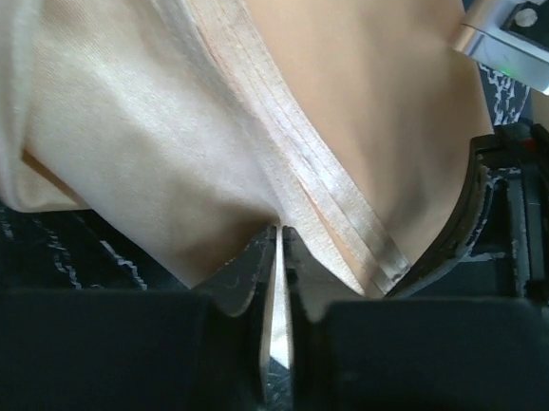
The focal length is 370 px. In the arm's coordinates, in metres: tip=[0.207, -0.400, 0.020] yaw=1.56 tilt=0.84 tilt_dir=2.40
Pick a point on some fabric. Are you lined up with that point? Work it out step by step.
Fabric: pixel (171, 98)
Going straight down, the gripper lands at: (277, 234)
Offset right in the image ≈ -0.041 m
Offset up in the image ≈ 0.054 m
Image right, in the arm's axes = (cos(yaw), sin(yaw)) = (cos(1.56), sin(1.56)) = (0.011, 1.000)
Image up, in the arm's axes = (-sin(yaw), cos(yaw)) = (-1.000, 0.011)
Move = offset right × image right + offset up × image up = -0.041 × (0.011, 1.000) + 0.054 × (-1.000, 0.011) = (-0.054, -0.040) m
Target = tip + move = (0.207, -0.400) + (-0.054, -0.040) = (0.153, -0.440) m
Distance to move = √((-0.054)² + (-0.040)²) = 0.067 m
Lined up (within 0.02 m)? 0.067 ≥ 0.02, so no
